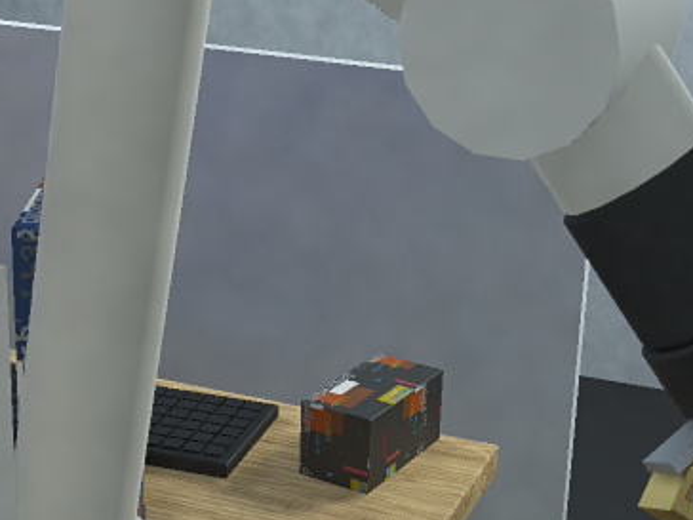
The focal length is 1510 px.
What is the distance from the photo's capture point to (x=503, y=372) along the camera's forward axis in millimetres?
1604

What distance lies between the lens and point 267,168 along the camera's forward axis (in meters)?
1.637

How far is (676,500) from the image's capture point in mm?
601

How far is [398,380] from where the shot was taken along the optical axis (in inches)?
50.86
